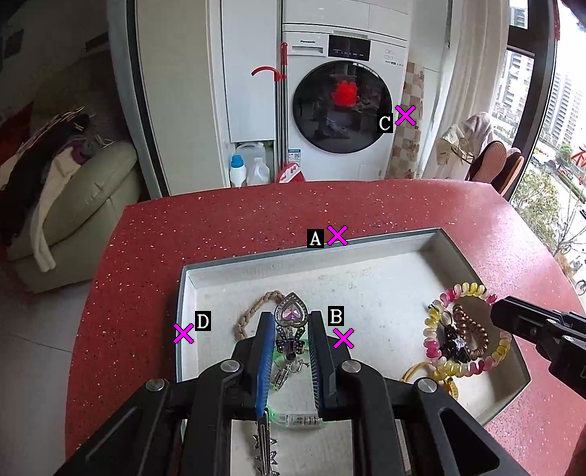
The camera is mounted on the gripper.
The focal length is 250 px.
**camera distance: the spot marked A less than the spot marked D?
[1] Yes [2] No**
2

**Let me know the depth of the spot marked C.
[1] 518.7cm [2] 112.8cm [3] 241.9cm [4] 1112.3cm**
2

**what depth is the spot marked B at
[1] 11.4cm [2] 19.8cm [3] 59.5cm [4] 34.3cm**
2

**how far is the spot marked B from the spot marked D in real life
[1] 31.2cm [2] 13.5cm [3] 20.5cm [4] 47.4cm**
2

